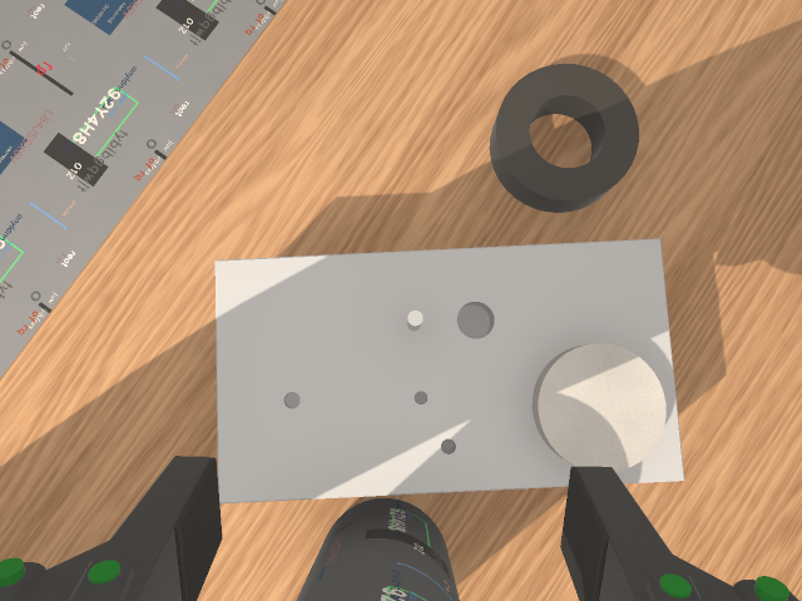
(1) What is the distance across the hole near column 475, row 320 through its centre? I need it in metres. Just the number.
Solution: 0.013
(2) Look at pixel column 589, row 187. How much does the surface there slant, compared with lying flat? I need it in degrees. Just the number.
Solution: 0
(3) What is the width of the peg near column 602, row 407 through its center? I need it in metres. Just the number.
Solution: 0.042
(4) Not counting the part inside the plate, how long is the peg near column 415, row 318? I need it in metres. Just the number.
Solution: 0.024
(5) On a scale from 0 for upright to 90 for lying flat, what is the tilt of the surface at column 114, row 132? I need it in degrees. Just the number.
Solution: 90
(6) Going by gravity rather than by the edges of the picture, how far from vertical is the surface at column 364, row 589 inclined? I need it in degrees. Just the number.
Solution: 0
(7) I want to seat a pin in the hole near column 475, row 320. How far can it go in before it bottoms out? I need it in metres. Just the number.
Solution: 0.010
